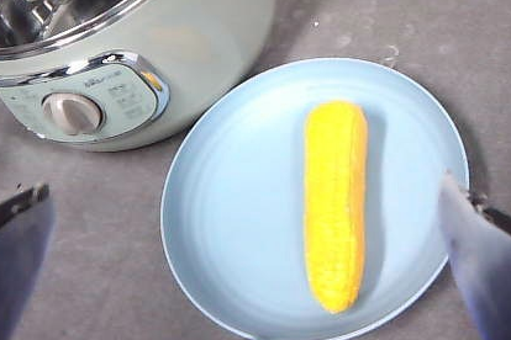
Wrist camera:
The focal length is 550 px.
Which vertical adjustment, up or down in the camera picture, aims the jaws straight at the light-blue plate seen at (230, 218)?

down

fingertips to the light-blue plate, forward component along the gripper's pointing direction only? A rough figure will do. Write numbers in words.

twenty-one centimetres

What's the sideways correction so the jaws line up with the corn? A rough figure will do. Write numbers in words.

right: five centimetres

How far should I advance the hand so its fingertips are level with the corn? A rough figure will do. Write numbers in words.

sixteen centimetres

